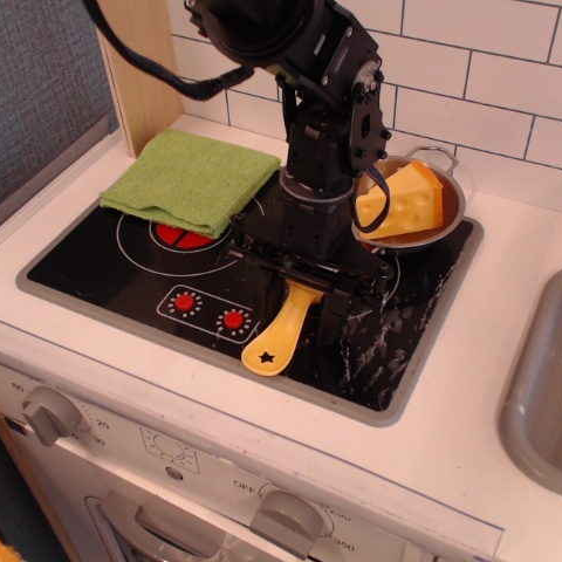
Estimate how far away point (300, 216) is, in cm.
38.9
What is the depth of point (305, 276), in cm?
42.5
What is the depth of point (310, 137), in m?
0.356
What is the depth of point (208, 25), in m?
0.274
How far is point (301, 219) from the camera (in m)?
0.390
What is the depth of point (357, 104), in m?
0.329
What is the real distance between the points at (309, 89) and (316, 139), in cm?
5.7
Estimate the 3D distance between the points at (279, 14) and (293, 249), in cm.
17.1
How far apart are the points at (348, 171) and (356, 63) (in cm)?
6.6
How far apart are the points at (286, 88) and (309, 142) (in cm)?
2.9
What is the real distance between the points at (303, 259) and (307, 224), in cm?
2.3
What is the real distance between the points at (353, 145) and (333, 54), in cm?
5.5
